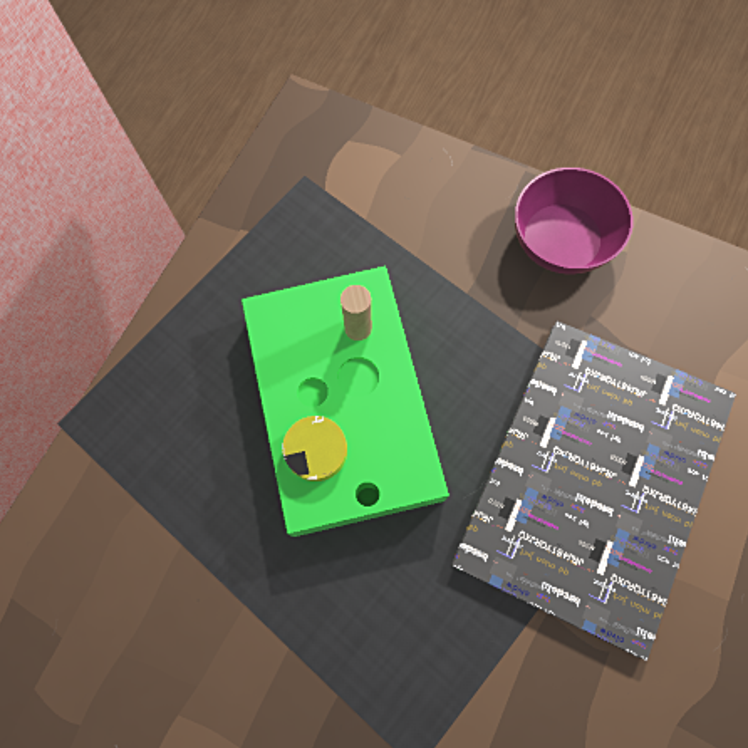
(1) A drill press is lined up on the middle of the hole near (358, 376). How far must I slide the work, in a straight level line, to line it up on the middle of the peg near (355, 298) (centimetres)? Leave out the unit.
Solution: 3.9
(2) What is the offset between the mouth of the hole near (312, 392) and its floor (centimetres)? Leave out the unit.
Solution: 0.6
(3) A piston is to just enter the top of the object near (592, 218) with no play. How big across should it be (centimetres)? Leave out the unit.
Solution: 8.6
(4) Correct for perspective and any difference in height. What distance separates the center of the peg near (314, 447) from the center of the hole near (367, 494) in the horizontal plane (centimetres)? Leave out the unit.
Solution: 4.8
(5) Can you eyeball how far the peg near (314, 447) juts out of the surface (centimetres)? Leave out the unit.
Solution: 1.2
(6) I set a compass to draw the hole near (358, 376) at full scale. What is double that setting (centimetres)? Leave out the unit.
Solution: 3.1
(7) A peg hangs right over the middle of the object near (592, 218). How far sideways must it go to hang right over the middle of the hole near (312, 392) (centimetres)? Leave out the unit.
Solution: 24.4
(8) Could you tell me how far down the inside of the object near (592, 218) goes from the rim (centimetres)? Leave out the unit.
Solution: 2.9
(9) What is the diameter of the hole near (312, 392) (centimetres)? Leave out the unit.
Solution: 2.3
